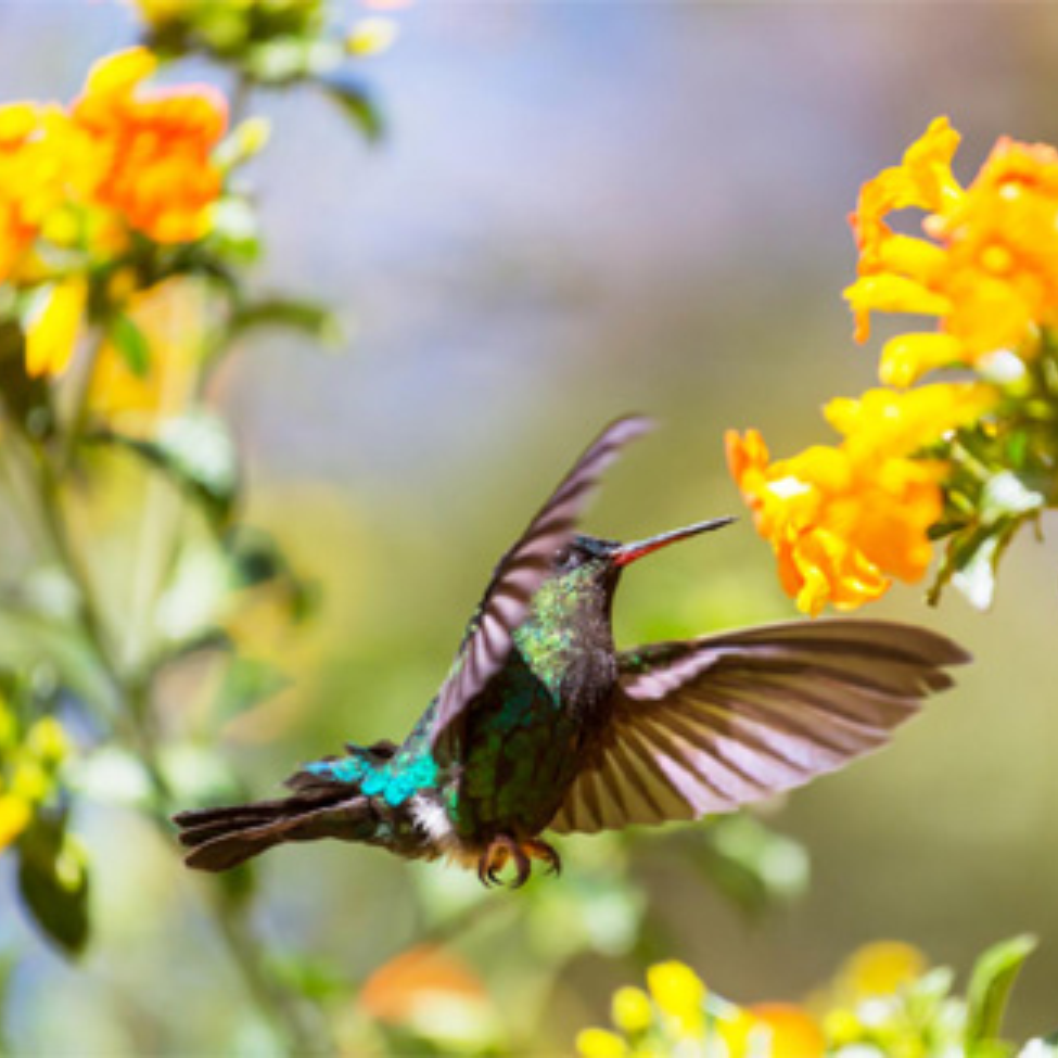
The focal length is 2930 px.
1. Tell me the distance between the camera and the flower cluster at pixel <909, 424>. Answer in inches. Tell me briefly.
Somewhere near 13.3 in.
2. Quick one: depth of the orange flower cluster at pixel <854, 493>? Answer in inches. Tell me briefly.
About 13.4 in.
3. Identify the one closer to the camera: the point at <43, 301> or the bird in flight. Tell me briefly.
Closer: the bird in flight
